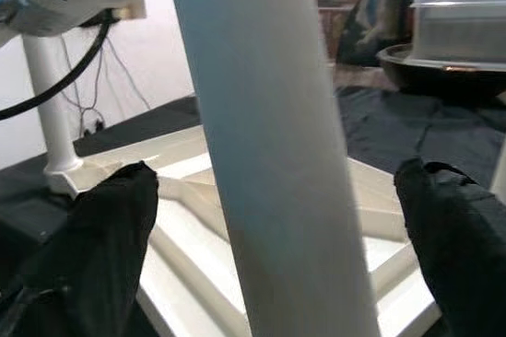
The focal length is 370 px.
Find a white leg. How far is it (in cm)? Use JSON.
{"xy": [249, 19], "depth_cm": 8.2}
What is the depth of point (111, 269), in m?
0.07
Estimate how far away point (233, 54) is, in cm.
8.4
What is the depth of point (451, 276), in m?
0.07
